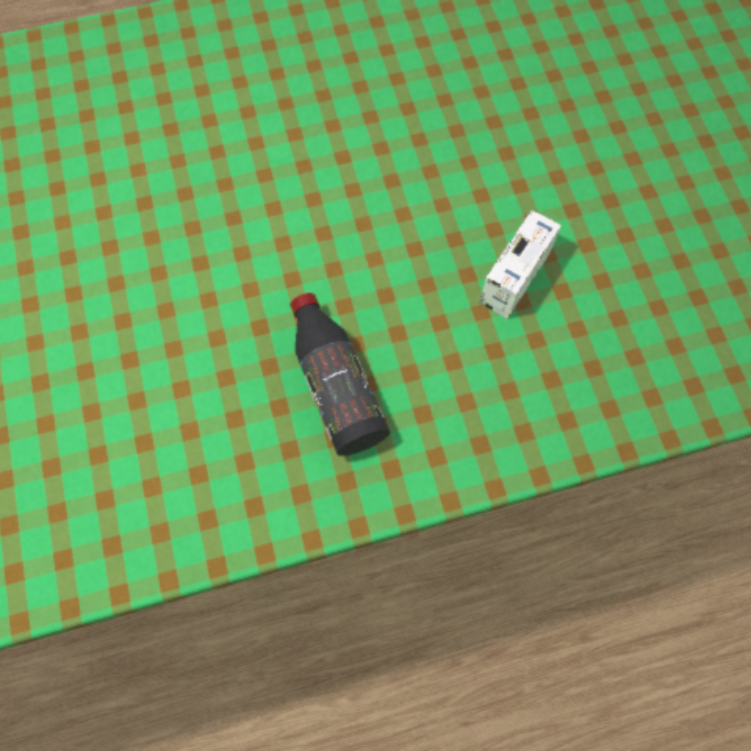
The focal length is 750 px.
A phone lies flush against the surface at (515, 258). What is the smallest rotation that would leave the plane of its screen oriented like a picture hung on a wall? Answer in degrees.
Approx. 90 deg.

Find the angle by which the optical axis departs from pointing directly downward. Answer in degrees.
Approx. 20 deg.

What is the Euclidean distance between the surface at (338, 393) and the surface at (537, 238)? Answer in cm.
Approx. 27.0cm.

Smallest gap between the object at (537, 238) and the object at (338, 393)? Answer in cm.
Approx. 15.4cm.

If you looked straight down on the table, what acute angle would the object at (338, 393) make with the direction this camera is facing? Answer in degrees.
Approx. 22 deg.

